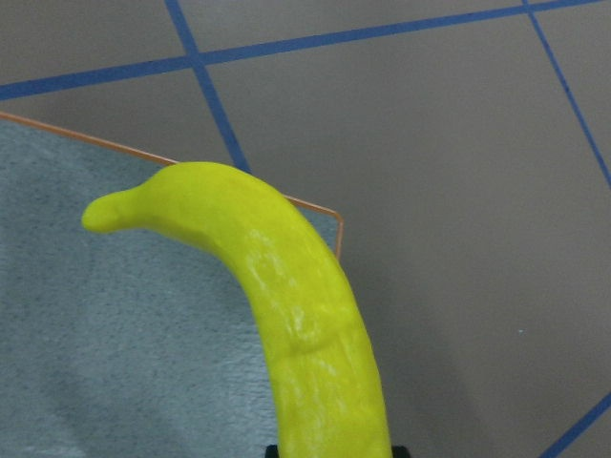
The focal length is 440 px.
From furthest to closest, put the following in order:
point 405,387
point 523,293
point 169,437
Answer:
point 523,293 → point 405,387 → point 169,437

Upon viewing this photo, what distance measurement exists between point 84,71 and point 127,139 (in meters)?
0.055

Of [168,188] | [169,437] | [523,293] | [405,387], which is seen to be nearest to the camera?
[168,188]

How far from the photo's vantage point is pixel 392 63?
40.9 centimetres

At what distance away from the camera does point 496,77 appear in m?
0.461

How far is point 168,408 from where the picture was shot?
0.235 meters

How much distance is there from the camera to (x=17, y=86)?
0.281 metres

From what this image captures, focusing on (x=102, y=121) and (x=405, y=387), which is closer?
(x=102, y=121)

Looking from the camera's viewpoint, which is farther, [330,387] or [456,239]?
[456,239]

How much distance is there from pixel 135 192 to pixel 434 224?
27.8 centimetres

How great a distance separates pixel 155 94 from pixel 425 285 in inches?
10.13

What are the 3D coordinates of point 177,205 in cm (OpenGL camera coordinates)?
(-4.6, 0.9, -16.0)

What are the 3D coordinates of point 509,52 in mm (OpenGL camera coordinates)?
(220, 192, -478)

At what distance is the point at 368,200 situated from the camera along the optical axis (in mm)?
367

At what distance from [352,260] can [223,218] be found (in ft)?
0.699

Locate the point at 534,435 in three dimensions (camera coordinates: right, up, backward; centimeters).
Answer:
(19.7, -17.7, -38.0)

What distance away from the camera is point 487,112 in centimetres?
44.4

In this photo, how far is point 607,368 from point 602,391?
2.4cm

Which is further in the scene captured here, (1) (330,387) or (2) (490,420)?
(2) (490,420)

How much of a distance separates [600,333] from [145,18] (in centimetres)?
50.0

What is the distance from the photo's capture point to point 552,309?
42.1cm

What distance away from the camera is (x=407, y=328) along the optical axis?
35.5cm

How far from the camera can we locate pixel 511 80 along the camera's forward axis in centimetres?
46.9
